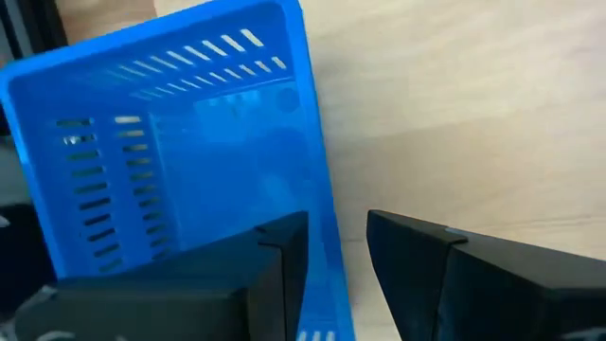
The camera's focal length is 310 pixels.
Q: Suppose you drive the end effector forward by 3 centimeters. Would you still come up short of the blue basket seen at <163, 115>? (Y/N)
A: Y
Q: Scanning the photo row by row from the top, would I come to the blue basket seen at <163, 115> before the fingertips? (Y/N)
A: Y
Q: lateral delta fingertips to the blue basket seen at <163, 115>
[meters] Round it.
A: 0.08 to the left
